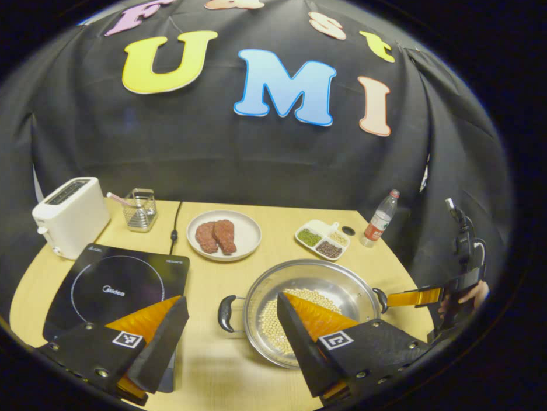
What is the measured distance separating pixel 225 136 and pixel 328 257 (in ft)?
1.824

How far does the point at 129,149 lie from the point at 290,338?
2.481 ft

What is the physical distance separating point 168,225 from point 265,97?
1.954 feet

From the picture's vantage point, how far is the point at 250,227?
1.916ft

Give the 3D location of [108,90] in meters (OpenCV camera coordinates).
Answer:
(-0.561, -0.501, 0.344)

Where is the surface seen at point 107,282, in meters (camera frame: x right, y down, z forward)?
(-0.322, 0.182, 0.232)

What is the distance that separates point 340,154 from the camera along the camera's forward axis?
0.742 m

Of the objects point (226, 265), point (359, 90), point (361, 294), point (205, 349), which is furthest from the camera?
point (359, 90)

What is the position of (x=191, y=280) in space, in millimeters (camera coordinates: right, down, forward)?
(-181, 199, 370)

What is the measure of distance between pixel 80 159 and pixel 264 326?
0.933 meters

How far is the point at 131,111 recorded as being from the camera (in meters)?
0.435

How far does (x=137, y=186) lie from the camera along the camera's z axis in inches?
23.40

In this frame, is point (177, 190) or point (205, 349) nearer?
point (205, 349)

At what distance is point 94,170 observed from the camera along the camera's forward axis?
1.597ft

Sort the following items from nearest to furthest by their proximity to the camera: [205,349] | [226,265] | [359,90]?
[205,349] → [226,265] → [359,90]

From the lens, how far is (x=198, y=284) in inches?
14.36

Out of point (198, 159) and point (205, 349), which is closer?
point (205, 349)

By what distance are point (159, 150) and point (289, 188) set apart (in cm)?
54.1

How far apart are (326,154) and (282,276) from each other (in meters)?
0.572

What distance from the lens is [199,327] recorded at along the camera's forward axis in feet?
0.881

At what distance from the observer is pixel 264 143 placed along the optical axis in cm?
64.4

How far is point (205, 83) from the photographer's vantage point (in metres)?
0.469

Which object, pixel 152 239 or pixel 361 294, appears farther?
pixel 152 239
